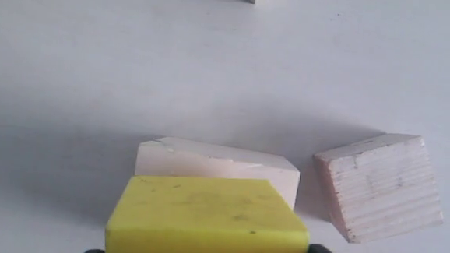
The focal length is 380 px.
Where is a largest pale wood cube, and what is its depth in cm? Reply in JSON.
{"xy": [217, 170], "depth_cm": 18.7}
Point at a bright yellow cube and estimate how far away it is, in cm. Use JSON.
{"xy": [205, 231], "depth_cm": 10.5}
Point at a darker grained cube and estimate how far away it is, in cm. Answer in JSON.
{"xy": [379, 187], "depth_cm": 20.8}
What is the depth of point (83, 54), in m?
0.268
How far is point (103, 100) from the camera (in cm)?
27.1
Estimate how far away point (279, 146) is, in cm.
26.0
